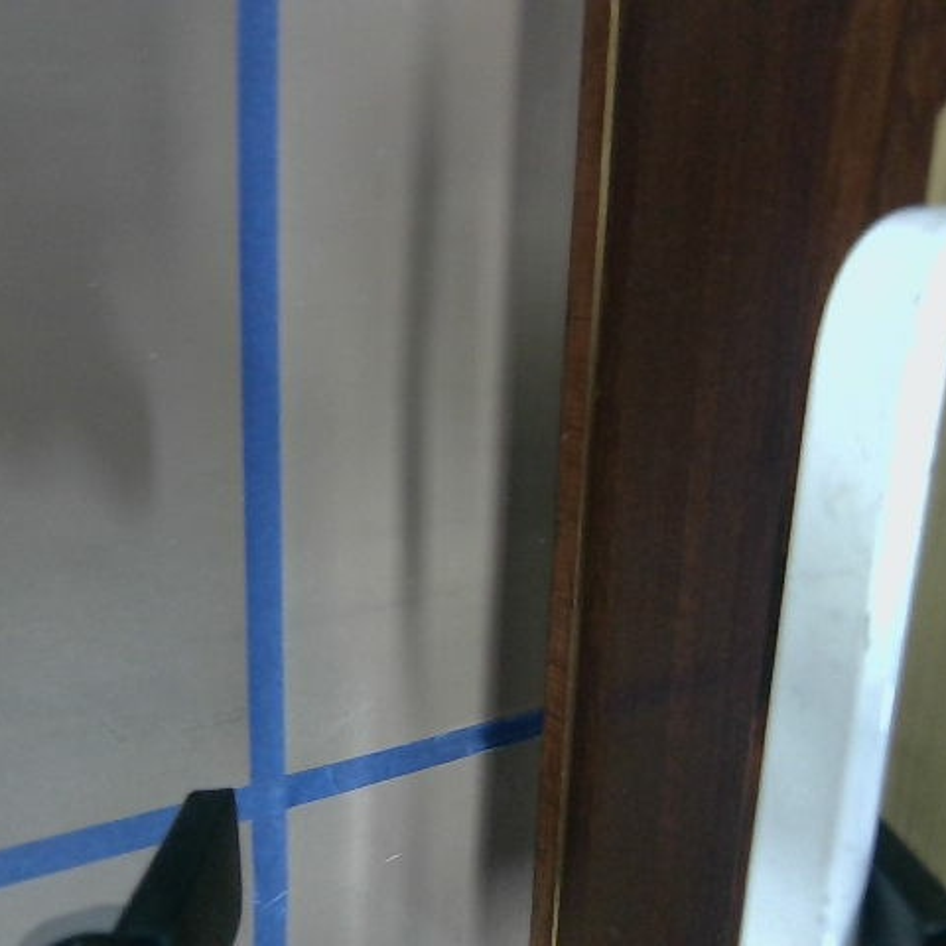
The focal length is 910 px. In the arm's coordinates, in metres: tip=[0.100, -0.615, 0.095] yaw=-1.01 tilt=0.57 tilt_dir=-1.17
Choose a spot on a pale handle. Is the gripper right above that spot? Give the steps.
Pale handle: pixel (828, 594)
Where the gripper would land: (287, 632)
Gap right in the image ≈ 0.016 m
Gap up in the image ≈ 0.049 m
Image right, in the arm's axes = (cos(yaw), sin(yaw)) = (cos(-1.01), sin(-1.01)) = (0.532, -0.847)
Image up, in the arm's axes = (-sin(yaw), cos(yaw)) = (0.847, 0.532)
Move = gap right × image right + gap up × image up = 0.016 × (0.532, -0.847) + 0.049 × (0.847, 0.532) = (0.050, 0.013) m
New position = tip + move = (0.100, -0.615) + (0.050, 0.013) = (0.150, -0.602) m
Distance to move = √(0.050² + 0.013²) = 0.052 m
Lined up (within 0.02 m)? 0.052 ≥ 0.02, so no
